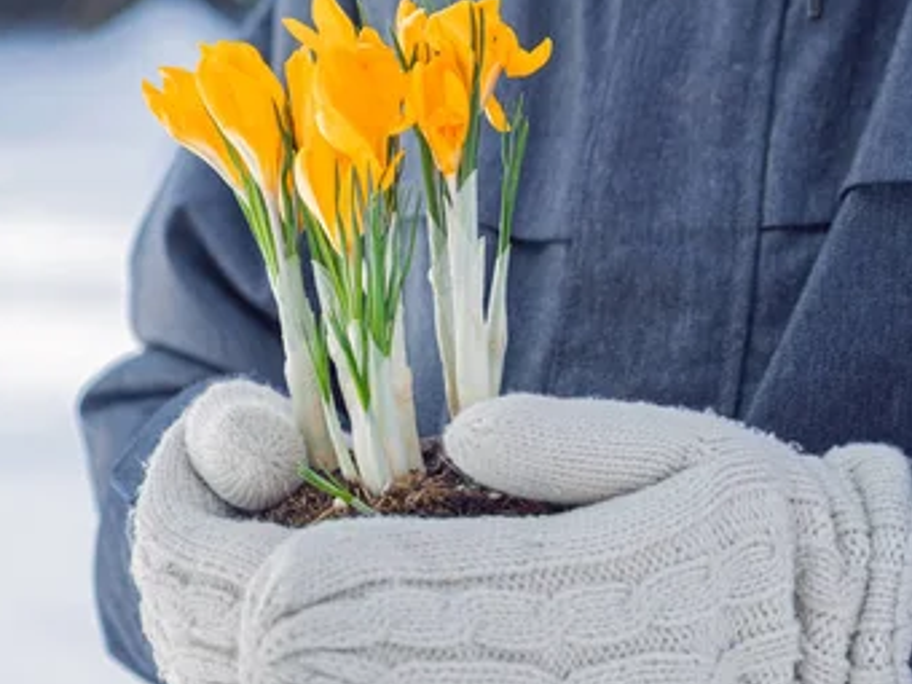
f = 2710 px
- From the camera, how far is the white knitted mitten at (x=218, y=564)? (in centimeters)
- 88.1 cm
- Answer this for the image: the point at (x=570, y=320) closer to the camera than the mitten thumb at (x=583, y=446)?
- no
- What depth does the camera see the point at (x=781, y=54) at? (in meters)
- 1.046 m
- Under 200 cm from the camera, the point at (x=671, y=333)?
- yes
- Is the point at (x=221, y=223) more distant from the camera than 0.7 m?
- yes
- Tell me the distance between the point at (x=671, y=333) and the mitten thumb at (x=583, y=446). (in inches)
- 5.9 in
